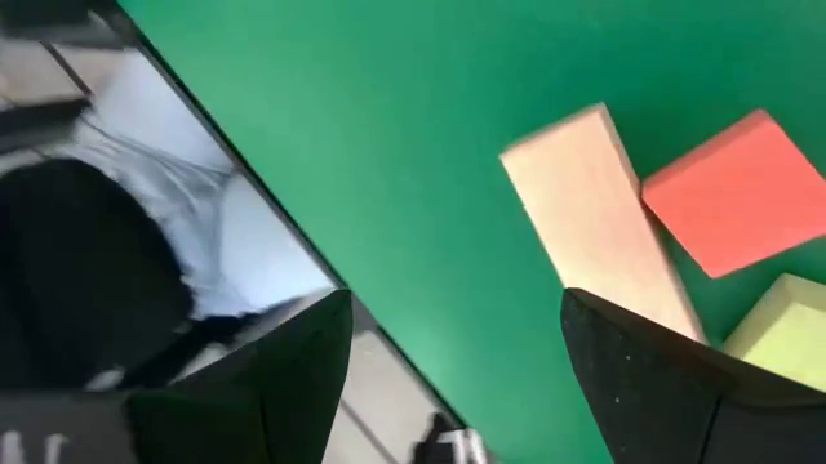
[request] To line the hand up with the yellow block at pixel 776,340, how far left or right, and how far up or down?
[reply] Move the gripper 3.3 inches right and 0.4 inches down.
[request] Check the distance from my fingertips to the red block at pixel 736,197.
[reply] About 2.9 inches straight-line.
